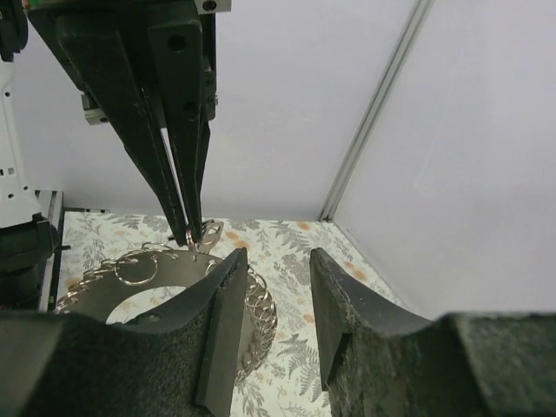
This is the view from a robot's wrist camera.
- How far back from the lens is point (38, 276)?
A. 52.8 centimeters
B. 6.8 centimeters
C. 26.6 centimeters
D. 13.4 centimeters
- A
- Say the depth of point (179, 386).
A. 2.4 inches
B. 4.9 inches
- A
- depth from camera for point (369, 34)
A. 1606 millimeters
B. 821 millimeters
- B
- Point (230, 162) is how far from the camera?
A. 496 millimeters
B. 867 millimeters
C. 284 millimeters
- B
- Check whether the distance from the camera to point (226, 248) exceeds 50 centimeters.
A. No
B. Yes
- B
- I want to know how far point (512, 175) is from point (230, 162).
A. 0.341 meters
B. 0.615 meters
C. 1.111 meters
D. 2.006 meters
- B
